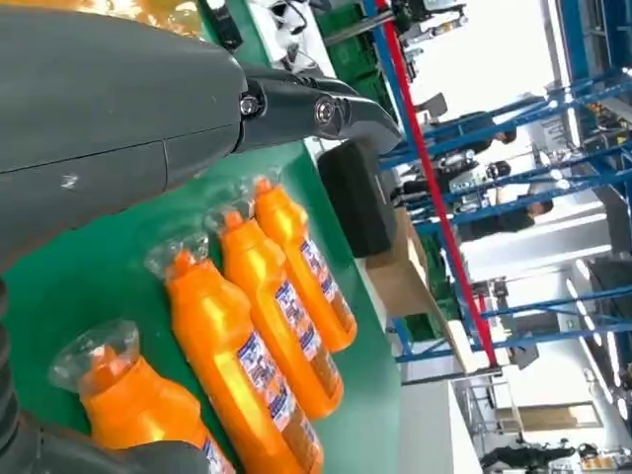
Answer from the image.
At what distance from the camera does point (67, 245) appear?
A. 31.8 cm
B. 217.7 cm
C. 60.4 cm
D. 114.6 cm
A

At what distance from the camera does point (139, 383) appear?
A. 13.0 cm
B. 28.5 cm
B

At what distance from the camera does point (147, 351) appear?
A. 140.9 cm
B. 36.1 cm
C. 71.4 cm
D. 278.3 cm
B

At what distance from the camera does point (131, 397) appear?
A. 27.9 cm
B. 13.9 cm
A

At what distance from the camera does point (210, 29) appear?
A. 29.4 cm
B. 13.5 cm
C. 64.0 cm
C

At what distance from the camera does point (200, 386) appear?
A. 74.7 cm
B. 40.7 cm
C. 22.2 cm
B

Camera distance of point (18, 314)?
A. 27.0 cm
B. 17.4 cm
A

